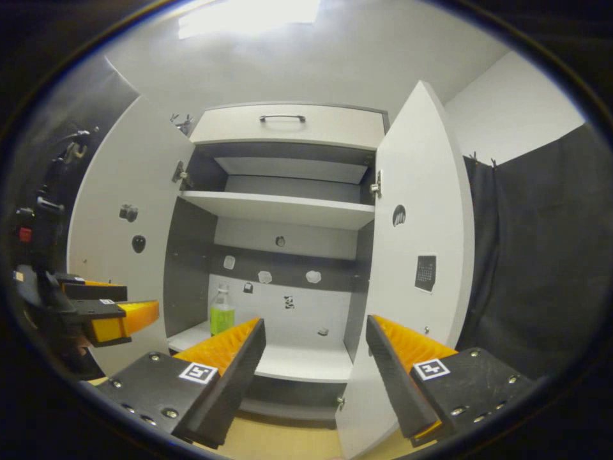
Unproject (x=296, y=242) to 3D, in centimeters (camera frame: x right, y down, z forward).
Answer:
(-3.1, 4.4, 63.8)

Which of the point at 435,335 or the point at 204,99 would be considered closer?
the point at 435,335

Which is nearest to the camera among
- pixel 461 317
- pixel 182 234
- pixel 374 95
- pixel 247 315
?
pixel 461 317

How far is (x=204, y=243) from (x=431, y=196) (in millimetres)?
610

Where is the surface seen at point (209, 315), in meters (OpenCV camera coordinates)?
(-0.356, 0.346, 0.623)

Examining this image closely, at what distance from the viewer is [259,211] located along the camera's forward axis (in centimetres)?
52.8

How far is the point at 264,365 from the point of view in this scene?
1.312ft

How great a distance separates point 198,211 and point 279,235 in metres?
0.264

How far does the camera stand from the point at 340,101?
5.539 feet

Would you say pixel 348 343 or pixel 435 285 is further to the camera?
pixel 348 343

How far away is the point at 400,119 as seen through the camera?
0.893 feet

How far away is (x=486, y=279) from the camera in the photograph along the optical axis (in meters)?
0.679

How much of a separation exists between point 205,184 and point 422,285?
0.597 metres

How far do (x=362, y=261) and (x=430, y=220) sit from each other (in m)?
0.339

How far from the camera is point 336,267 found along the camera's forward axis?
62.0cm

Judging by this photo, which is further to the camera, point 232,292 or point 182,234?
point 232,292

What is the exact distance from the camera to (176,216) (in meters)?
0.433

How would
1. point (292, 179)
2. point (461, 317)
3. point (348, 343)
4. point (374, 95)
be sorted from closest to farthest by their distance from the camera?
point (461, 317)
point (348, 343)
point (292, 179)
point (374, 95)

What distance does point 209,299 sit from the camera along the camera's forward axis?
24.24 inches

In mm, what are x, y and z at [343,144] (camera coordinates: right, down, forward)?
(85, -224, 430)

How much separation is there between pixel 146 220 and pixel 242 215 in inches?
12.02

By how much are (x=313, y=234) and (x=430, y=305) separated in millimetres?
495

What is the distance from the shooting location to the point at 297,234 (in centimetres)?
64.2
